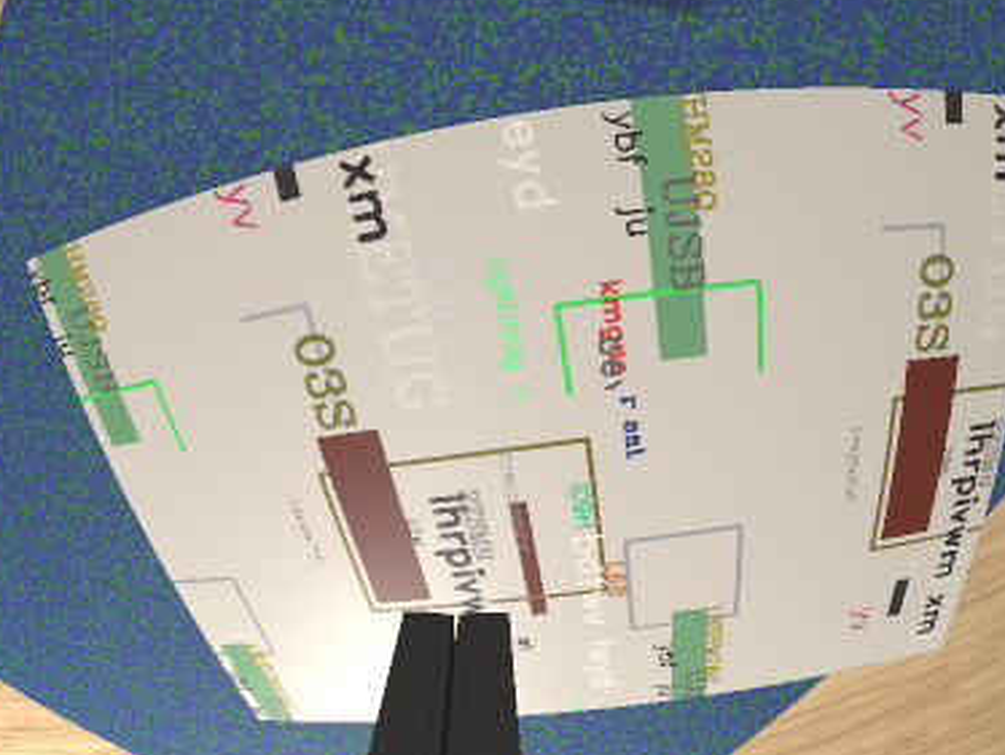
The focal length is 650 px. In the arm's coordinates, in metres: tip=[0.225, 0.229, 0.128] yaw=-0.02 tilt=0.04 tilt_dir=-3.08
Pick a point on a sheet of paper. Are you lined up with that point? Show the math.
Sheet of paper: at (573, 390)
Where the gripper would land: (485, 458)
Gap right in the image ≈ 0.024 m
Gap up in the image ≈ 0.021 m
Image right, in the arm's axes = (cos(yaw), sin(yaw)) = (cos(-0.02), sin(-0.02)) = (1.000, -0.020)
Image up, in the arm's axes = (-sin(yaw), cos(yaw)) = (0.020, 1.000)
Move = gap right × image right + gap up × image up = 0.024 × (1.000, -0.020) + 0.021 × (0.020, 1.000) = (0.024, 0.021) m
Goal = tip + move = (0.225, 0.229) + (0.024, 0.021) = (0.249, 0.250) m
Length of the move = √(0.024² + 0.021²) = 0.032 m
Lined up (within 0.02 m)? 0.032 ≥ 0.02, so no
